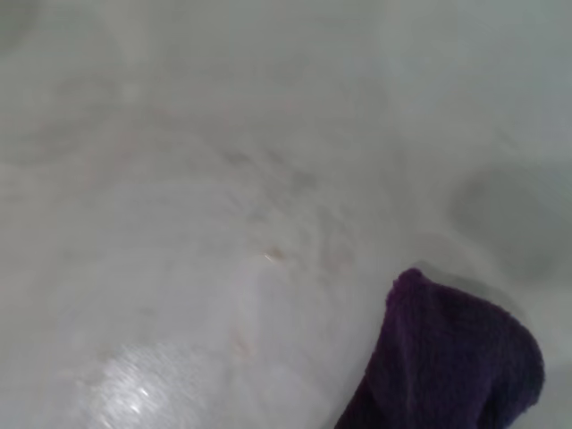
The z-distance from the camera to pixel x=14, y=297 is 21.1 cm.
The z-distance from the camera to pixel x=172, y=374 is 20.7 cm.
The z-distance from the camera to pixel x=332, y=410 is 20.5 cm.
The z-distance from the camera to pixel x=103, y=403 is 20.5 cm.
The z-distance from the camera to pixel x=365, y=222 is 21.6 cm.
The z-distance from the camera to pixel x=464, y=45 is 22.8 cm.
